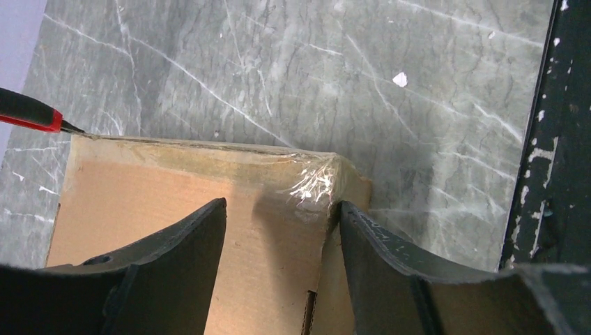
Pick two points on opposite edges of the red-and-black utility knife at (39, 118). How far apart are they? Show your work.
True size ≈ 1.9 cm
Edge pixels: (37, 129), (44, 103)
Size in pixels = √((44 - 37)² + (129 - 103)²) = 27 px
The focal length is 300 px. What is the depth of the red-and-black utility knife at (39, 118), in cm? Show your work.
Depth = focal length × true size / size in pixels = 300 × 1.9 / 27 = 21.1 cm
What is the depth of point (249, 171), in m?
0.162
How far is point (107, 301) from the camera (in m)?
0.055
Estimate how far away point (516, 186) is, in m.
0.159
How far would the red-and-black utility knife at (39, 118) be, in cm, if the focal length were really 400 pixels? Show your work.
Depth = focal length × true size / size in pixels = 400 × 1.9 / 27 = 28.1 cm
